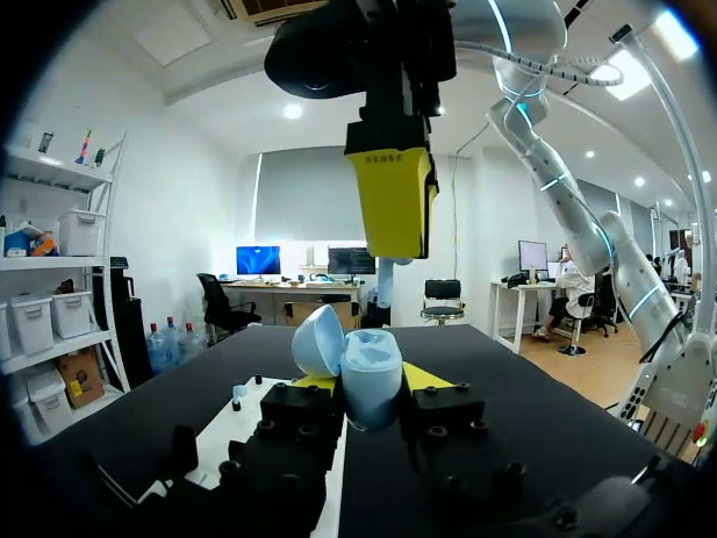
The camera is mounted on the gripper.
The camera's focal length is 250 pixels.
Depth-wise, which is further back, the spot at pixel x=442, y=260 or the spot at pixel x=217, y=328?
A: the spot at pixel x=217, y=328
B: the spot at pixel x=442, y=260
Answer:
B
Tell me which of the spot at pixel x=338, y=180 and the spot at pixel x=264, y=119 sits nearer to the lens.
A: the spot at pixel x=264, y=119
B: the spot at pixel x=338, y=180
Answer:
A
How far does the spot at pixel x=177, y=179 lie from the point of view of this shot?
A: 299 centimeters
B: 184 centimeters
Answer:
B
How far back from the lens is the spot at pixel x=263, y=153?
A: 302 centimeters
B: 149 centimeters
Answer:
A
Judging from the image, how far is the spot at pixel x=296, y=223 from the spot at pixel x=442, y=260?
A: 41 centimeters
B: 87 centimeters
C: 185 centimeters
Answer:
C
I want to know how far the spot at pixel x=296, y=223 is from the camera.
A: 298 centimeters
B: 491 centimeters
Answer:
A
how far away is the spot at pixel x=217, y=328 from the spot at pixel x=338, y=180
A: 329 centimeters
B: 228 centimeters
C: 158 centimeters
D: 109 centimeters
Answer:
B
